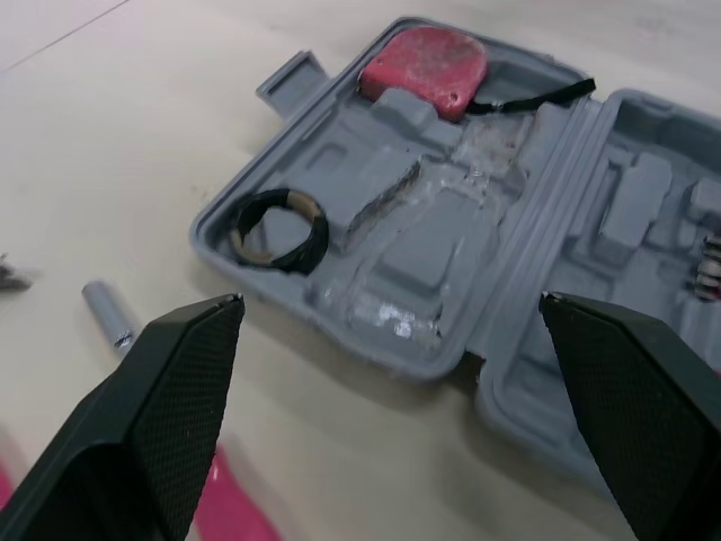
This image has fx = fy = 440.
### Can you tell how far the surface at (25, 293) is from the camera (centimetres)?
20.3 centimetres.

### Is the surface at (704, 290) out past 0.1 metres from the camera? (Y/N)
Y.

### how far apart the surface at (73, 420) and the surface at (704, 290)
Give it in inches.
8.8 inches.

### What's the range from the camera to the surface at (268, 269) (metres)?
0.183 metres.

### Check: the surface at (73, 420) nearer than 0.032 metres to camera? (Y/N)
N.

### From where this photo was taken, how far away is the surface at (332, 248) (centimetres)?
20.0 centimetres.

